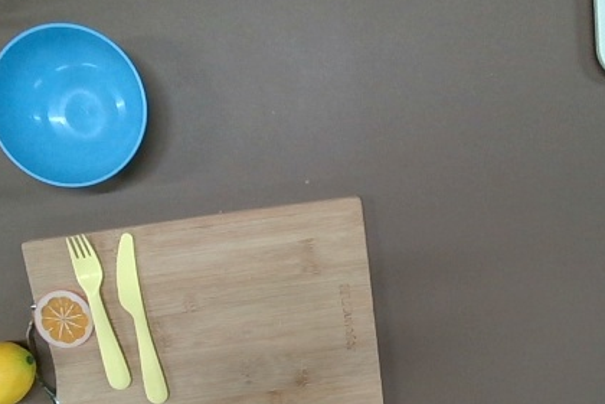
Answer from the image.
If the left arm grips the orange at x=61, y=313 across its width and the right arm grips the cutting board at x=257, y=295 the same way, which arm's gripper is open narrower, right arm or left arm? left arm
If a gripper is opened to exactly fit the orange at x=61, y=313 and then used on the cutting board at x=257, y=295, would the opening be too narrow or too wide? too narrow
